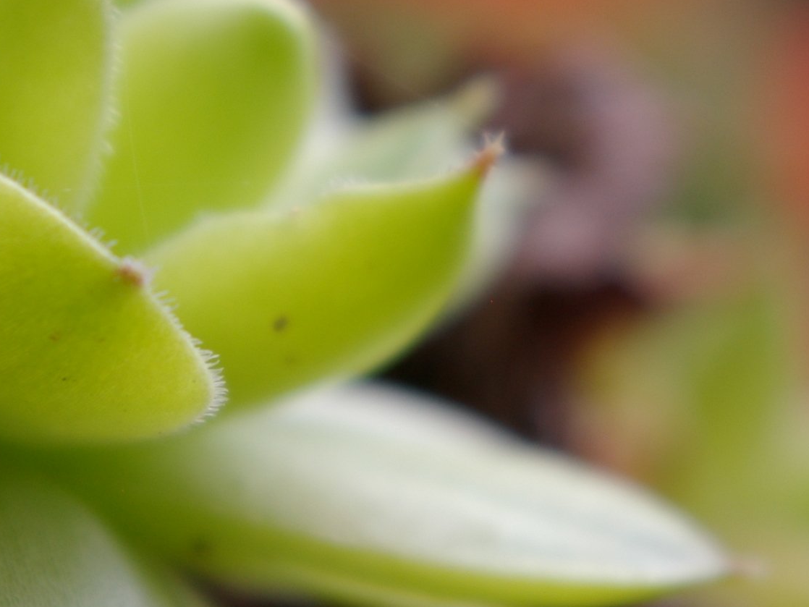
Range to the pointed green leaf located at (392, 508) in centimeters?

10.3 cm, roughly.

